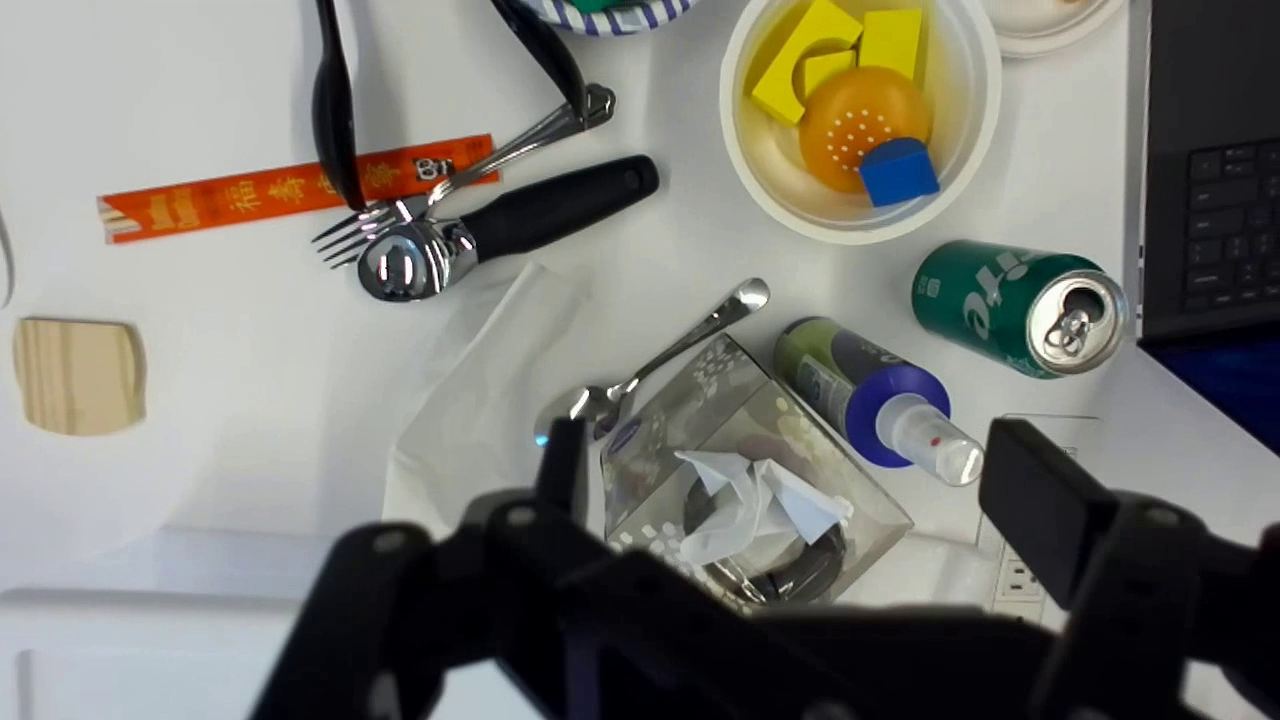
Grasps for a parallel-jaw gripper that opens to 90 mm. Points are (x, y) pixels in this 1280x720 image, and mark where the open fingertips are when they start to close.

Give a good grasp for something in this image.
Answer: [[1005, 387], [1062, 233]]

